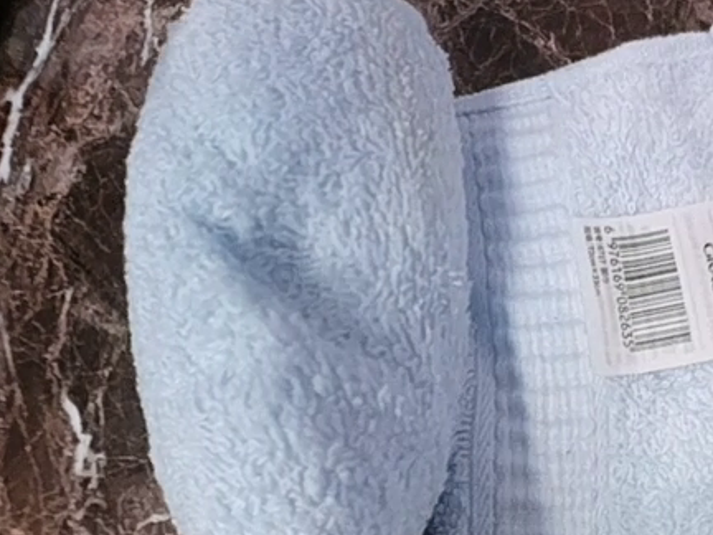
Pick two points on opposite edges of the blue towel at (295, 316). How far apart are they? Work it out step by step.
Physical size ≈ 5.2 cm
Edge pixels: (131, 322), (468, 311)
Size in the image = √((468 − 131)² + (322 − 311)²) = 337 px
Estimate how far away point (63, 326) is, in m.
0.170
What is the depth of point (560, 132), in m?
0.110
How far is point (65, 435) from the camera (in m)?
0.155
